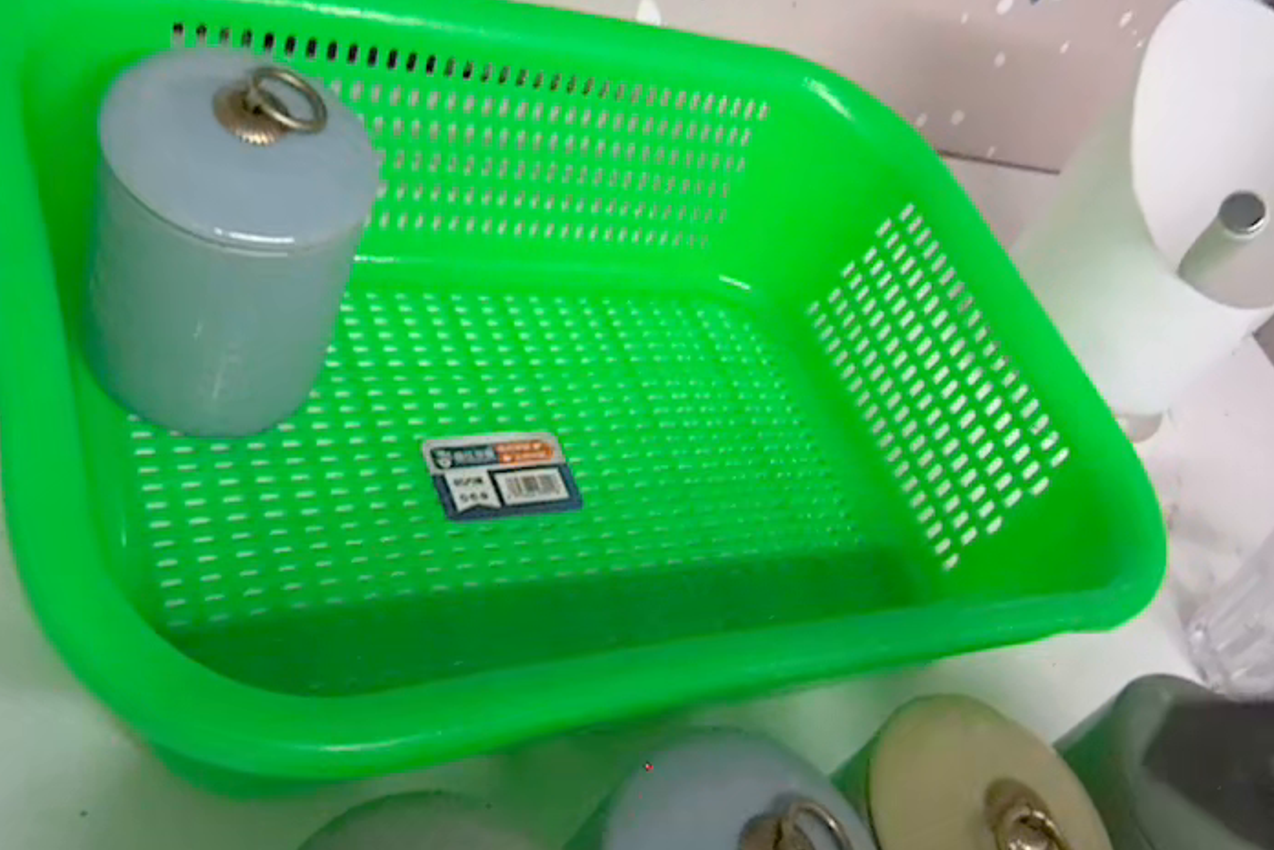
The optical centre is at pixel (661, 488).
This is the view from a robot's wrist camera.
What is the position of the grey tea canister expressed in the camera frame? Axes: x right, y down, z forward. Answer in m. Answer: (-0.117, -0.061, 0.344)
